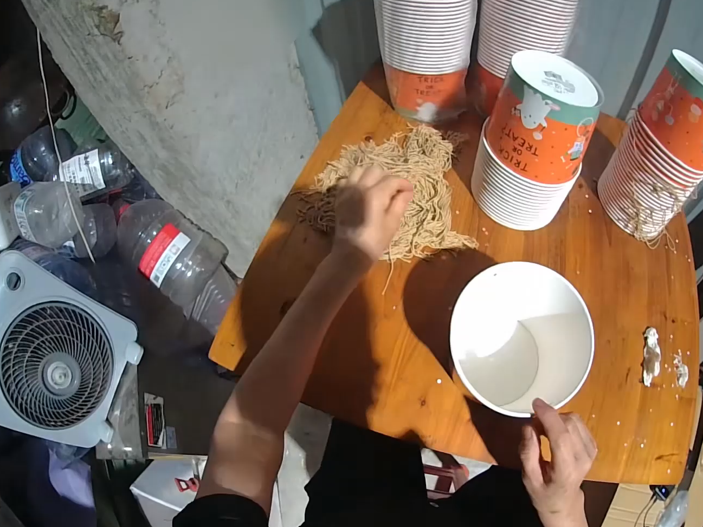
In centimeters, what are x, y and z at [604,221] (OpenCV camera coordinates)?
(46.9, -8.2, 48.7)

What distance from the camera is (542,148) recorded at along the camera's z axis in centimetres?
35.0

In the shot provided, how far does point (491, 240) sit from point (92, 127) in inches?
49.08

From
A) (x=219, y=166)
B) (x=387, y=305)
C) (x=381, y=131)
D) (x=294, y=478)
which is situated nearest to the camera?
(x=387, y=305)

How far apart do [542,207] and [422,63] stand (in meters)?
0.314

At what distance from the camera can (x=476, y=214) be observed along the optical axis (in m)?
0.523

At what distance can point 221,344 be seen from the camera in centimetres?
47.7

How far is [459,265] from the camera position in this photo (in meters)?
0.487

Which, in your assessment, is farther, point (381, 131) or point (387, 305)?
point (381, 131)

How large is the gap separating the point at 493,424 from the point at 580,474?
0.153 m

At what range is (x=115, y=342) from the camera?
544 mm

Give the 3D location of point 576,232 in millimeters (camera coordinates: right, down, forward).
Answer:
(391, -57, 485)

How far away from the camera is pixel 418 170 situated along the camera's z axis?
1.564 feet

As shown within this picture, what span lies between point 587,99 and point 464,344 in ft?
1.196

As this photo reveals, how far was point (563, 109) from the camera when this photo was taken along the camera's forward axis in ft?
0.971

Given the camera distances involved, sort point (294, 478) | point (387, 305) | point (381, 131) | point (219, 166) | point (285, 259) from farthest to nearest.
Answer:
1. point (294, 478)
2. point (219, 166)
3. point (381, 131)
4. point (285, 259)
5. point (387, 305)

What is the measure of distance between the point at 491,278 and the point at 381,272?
7.29 inches

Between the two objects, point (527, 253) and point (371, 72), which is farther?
point (371, 72)

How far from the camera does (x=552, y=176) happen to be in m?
0.382

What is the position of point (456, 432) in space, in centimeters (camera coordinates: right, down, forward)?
(13.6, 22.1, 38.1)

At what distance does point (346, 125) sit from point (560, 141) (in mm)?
444

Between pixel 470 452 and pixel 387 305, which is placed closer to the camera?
pixel 470 452

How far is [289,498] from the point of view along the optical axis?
0.917 metres
